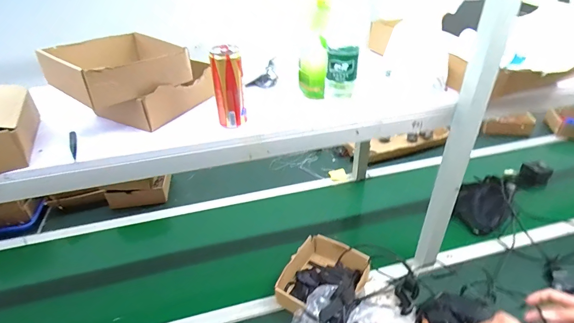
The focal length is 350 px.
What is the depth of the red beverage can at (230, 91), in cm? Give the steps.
Edges: (223, 44), (235, 127)
Real size ~ 15.6 cm
Apparent size = sqrt((235 - 223)**2 + (127 - 44)**2) = 84 px
Distance = focal length * real size / apparent size = 350 * 15.6 / 84 = 65.0 cm
